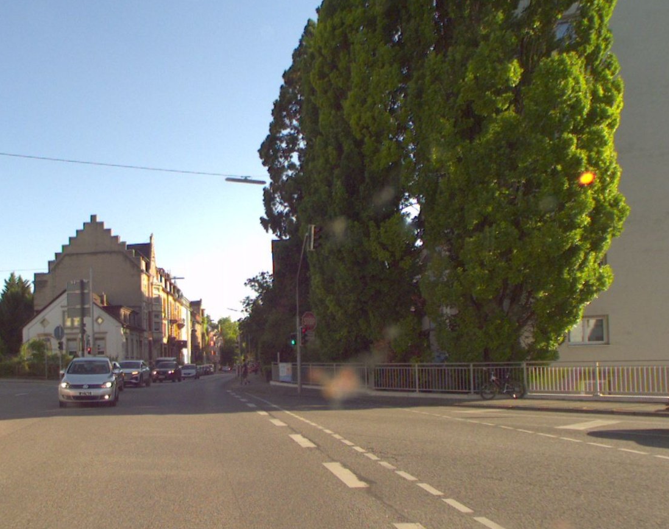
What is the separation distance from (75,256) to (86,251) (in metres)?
1.51

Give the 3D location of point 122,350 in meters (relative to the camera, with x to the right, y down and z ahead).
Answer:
(-22.49, 8.67, 58.89)

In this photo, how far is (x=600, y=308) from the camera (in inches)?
1186

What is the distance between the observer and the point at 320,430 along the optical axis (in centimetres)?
1141

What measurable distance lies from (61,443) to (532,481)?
7129 mm

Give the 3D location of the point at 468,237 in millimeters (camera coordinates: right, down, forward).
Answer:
(4270, -775, 22386)

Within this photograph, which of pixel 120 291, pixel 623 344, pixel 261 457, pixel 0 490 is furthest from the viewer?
pixel 120 291

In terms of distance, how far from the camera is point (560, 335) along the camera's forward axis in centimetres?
2397

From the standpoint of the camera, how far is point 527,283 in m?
21.9

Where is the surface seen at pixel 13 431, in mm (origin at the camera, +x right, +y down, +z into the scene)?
(-6547, 3289, 10649)

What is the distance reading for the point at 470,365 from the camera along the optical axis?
23594 mm

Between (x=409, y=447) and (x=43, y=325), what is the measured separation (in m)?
58.4

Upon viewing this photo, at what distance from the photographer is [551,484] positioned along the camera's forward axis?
7049mm

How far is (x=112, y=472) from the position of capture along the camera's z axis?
695 centimetres

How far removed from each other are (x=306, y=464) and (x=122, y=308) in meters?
57.4

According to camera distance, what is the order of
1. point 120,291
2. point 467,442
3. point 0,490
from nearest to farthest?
point 0,490 < point 467,442 < point 120,291

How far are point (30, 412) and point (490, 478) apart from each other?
1273 cm

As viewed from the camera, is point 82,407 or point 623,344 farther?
point 623,344

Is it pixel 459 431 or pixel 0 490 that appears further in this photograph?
pixel 459 431

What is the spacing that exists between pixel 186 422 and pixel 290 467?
5.76 metres

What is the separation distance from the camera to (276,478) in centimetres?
699

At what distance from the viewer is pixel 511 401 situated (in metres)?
21.5
